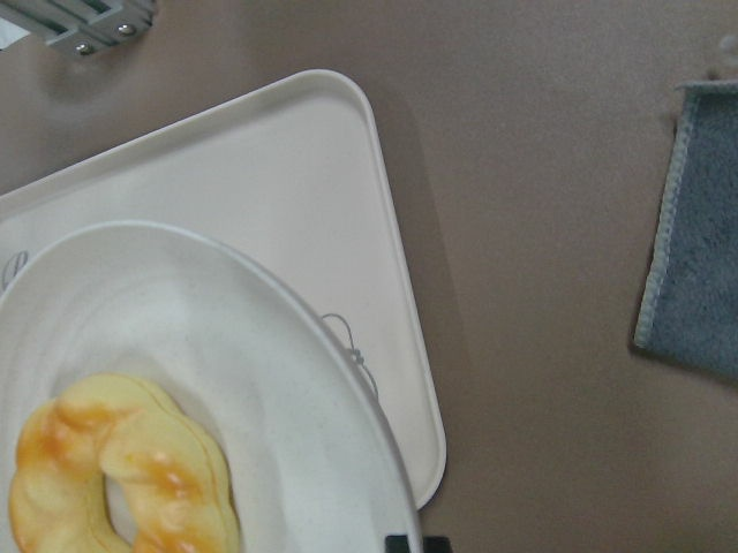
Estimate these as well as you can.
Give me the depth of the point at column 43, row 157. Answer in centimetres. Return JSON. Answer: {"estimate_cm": 35.6}
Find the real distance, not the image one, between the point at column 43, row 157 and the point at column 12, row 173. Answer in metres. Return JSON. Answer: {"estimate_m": 0.030}
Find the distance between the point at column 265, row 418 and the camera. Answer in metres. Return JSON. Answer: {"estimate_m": 0.193}
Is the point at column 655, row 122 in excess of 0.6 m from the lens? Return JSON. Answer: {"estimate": false}
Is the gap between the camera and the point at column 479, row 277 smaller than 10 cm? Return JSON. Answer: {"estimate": false}
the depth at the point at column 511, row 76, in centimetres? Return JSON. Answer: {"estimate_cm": 25.2}
